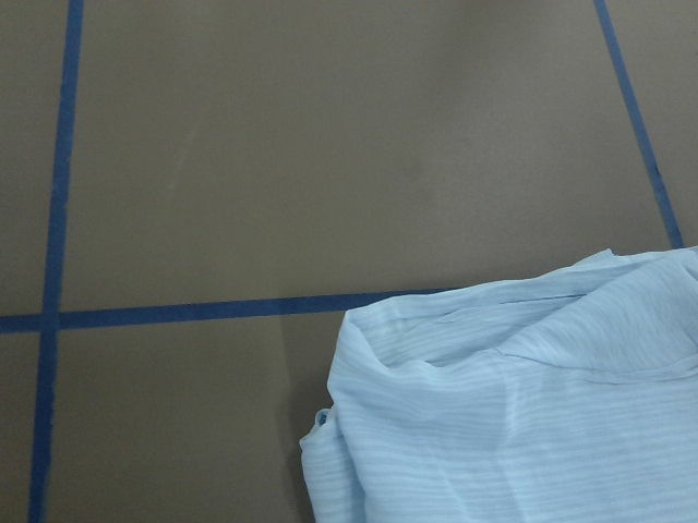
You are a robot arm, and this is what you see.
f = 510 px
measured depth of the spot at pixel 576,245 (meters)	0.337
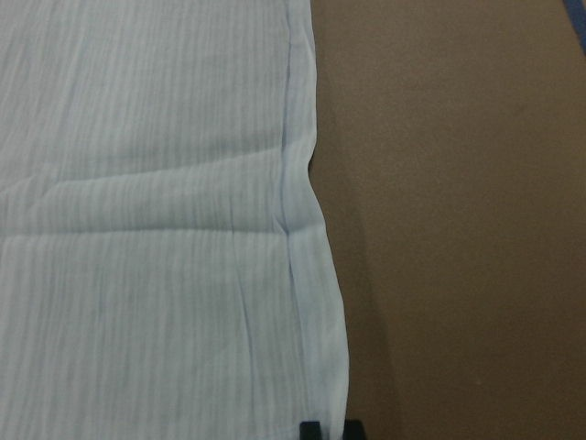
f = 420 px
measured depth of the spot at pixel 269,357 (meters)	0.165
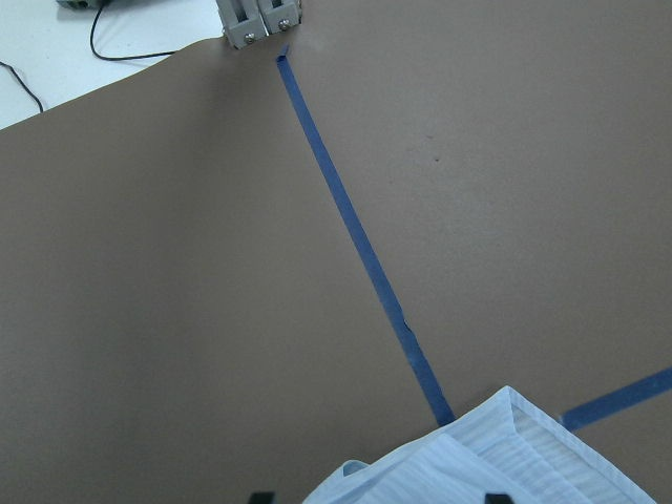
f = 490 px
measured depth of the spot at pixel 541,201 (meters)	0.316
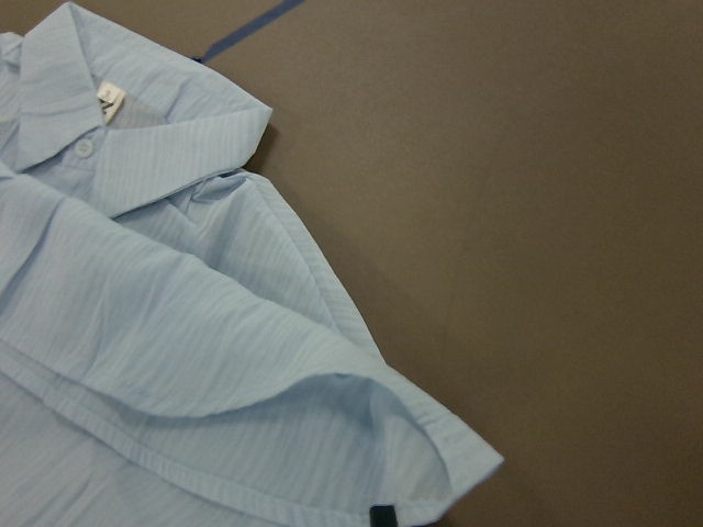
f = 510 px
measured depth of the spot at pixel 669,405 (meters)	0.205
